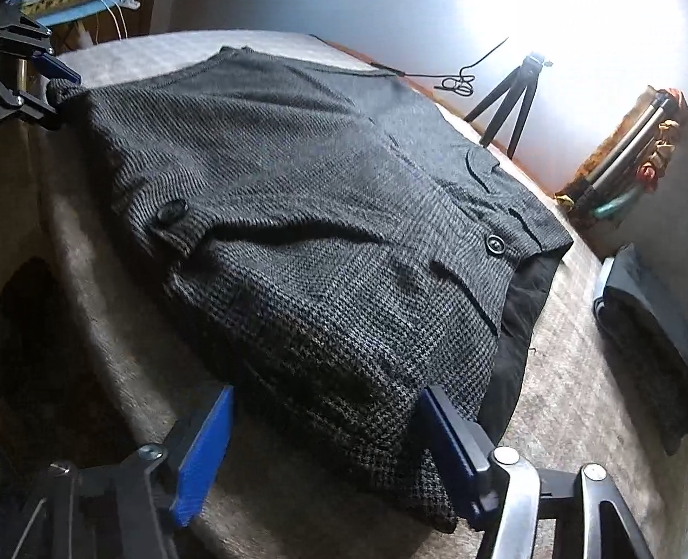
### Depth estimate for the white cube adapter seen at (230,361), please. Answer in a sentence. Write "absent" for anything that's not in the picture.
absent

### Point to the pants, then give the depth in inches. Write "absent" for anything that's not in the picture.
(312,259), 5.8 inches

